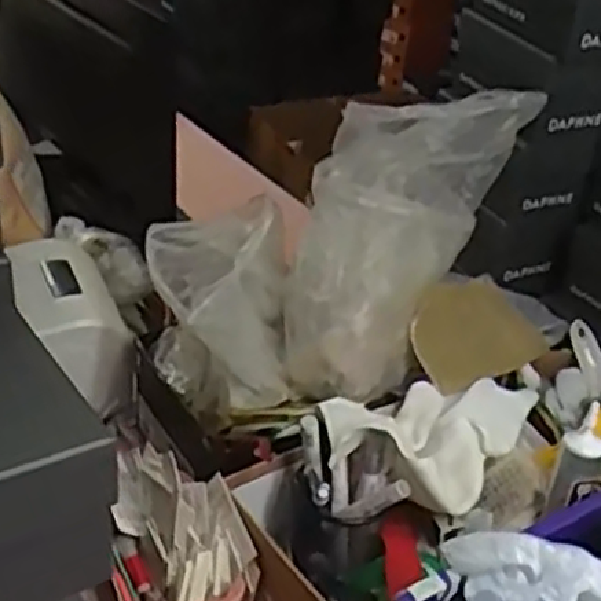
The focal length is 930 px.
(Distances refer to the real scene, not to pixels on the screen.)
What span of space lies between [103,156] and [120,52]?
21.4 cm

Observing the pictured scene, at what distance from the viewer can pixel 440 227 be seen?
36.10 inches

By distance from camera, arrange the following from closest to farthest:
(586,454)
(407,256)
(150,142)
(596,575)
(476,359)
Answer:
(596,575), (586,454), (407,256), (476,359), (150,142)

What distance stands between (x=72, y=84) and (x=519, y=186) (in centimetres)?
56.0

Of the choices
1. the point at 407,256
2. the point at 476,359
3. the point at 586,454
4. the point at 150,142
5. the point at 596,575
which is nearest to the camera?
the point at 596,575

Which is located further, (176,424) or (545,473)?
(176,424)

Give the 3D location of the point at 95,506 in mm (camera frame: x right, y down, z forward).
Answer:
(-93, 94, 420)

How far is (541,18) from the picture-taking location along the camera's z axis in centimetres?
102.3

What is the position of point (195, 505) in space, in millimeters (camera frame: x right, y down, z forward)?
(-86, 168, 754)

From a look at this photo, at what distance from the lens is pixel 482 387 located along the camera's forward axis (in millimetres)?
910

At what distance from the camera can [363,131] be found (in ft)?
2.907

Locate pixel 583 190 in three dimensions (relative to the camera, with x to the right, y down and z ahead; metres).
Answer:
(0.328, -0.127, 1.073)

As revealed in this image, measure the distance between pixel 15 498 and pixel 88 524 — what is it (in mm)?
38

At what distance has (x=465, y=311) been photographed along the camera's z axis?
984 millimetres

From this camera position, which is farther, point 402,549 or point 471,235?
point 471,235

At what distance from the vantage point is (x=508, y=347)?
1010 mm

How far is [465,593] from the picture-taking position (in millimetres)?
656

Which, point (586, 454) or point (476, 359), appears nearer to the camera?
point (586, 454)

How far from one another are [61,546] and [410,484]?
0.403 m

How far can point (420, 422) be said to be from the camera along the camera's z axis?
0.862 meters

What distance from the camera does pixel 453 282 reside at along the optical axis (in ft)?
3.204

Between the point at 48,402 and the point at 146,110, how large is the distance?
0.608 metres

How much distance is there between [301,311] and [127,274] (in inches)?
13.32
